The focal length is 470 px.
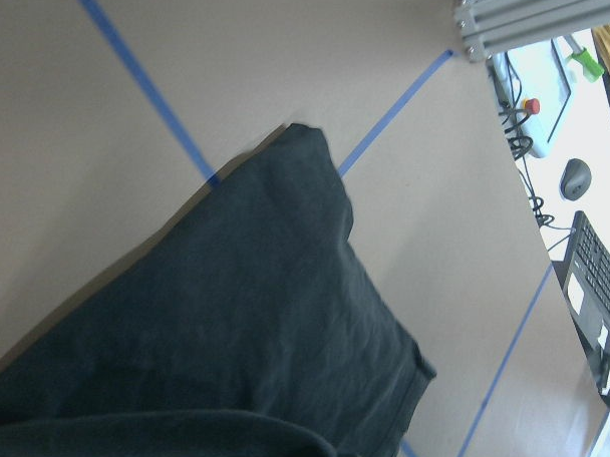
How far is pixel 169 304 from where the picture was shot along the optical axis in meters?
0.331

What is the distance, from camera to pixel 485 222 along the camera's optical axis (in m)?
0.617

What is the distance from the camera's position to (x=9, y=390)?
260mm

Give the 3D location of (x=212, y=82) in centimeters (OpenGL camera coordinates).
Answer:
(-7.0, 11.0, -35.3)

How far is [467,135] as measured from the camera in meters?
0.583

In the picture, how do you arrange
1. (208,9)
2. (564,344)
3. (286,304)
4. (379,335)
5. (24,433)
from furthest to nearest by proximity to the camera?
(564,344), (379,335), (286,304), (208,9), (24,433)

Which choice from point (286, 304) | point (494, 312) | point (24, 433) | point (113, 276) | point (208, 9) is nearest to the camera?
point (24, 433)

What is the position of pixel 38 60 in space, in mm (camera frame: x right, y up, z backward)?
(-158, 100, -276)

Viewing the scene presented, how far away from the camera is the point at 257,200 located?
37.6 centimetres

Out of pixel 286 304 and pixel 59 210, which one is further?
pixel 286 304

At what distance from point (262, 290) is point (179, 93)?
16.5cm

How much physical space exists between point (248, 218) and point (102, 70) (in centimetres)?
14.6

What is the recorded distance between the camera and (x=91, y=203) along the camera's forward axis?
297 mm

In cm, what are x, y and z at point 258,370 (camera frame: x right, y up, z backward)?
(-3.8, -11.6, -38.2)

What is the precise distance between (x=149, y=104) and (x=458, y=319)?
0.437 meters

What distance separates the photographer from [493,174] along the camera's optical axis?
62.8 centimetres

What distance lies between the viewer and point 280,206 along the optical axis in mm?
392

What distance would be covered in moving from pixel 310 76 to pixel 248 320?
21.7 centimetres

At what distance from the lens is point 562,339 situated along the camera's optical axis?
788 mm

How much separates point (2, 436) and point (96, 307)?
3.32 inches

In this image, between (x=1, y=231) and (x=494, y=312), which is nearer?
(x=1, y=231)

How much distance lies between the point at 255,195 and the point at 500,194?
16.02 inches
